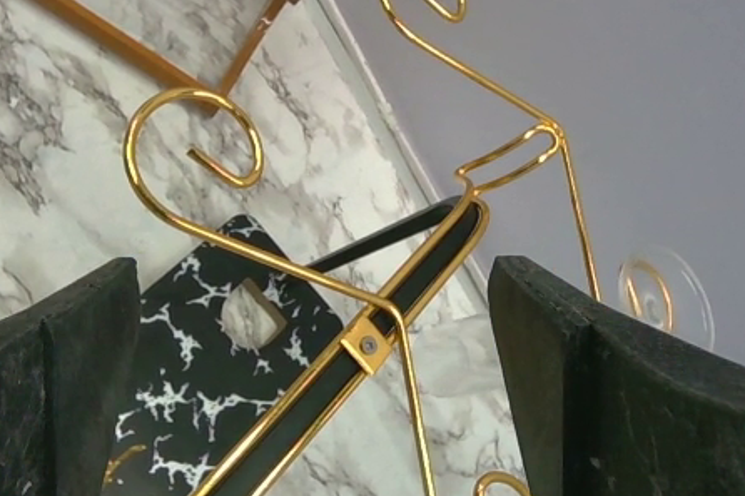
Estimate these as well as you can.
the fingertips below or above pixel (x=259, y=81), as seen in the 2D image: below
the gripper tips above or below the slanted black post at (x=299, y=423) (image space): above
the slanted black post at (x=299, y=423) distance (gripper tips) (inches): 4.7
